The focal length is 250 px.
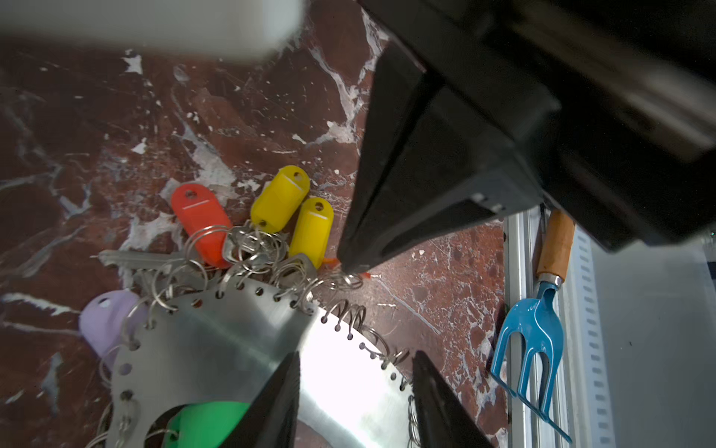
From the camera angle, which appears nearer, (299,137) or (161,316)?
(161,316)

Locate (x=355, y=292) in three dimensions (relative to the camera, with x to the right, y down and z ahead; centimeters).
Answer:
(-0.1, 4.4, 17.1)

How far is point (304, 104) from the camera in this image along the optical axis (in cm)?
18.9

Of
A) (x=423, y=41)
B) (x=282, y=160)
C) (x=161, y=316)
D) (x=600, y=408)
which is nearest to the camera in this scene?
(x=423, y=41)

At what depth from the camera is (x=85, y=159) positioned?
128 mm

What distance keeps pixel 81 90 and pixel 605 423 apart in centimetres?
46.9

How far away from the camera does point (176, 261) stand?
13.3 cm

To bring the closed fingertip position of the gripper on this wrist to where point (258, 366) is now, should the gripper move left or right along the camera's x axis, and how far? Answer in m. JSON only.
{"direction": "left", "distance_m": 0.051}

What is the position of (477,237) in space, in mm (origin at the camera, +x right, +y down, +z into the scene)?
(111, 13, 231)

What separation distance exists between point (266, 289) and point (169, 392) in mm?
58

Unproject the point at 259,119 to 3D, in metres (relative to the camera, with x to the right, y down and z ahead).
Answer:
(-0.066, -0.066, 0.171)

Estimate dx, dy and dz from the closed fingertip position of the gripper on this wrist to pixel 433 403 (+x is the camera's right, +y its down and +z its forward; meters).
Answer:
(0.022, -0.005, -0.025)

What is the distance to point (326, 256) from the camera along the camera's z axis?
0.168 m

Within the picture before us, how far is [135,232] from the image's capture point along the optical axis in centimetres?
13.0

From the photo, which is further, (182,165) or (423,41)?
(182,165)

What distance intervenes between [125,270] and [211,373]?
0.064m

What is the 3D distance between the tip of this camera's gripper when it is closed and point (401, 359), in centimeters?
9.2

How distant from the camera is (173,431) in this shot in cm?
11.5

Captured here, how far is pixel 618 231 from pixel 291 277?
0.141 m

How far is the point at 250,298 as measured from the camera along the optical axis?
0.138 m

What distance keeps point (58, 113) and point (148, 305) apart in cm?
10.3

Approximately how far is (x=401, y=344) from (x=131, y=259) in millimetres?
165

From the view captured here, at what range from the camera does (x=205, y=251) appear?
13.4 centimetres

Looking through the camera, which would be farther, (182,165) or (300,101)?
(300,101)

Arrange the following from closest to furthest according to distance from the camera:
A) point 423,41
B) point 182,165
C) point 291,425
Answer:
point 423,41
point 291,425
point 182,165

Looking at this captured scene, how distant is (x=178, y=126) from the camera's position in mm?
149

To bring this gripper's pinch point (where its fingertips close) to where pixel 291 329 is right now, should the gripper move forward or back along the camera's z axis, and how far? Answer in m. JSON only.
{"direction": "forward", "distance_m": 0.049}
